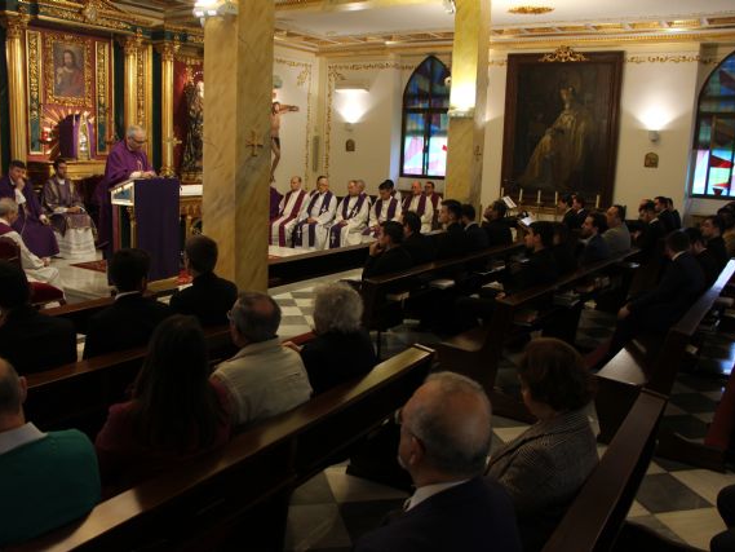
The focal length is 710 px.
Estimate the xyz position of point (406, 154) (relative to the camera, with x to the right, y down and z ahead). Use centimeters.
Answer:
(90, -284, 1670)

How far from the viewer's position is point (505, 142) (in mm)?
15129

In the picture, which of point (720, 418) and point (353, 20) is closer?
point (720, 418)

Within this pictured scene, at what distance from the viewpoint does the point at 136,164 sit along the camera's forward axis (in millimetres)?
9491

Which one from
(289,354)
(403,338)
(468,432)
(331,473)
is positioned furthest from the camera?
(403,338)

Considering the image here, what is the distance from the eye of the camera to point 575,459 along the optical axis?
2420mm

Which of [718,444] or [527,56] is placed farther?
[527,56]

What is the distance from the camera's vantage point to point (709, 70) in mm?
13463

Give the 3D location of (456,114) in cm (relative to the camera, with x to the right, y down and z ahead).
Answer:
(122, -221, 980)

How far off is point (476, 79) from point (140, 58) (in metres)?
6.13

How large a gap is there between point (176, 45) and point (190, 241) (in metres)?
9.50

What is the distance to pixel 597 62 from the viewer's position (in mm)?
14014

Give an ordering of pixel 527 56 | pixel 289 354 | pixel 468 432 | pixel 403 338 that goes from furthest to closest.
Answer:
pixel 527 56, pixel 403 338, pixel 289 354, pixel 468 432

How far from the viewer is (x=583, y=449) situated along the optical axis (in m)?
2.44

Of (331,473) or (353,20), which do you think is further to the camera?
(353,20)

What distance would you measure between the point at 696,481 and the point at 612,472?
2135 millimetres

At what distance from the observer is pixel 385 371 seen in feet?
11.6

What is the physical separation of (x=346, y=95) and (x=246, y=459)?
1511cm

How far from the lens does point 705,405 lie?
5.65m

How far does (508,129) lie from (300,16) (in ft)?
16.4

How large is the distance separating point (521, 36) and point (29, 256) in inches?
423

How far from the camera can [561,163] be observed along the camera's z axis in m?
14.7

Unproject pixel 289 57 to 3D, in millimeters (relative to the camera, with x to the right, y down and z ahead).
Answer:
(-1754, -4935, 16053)
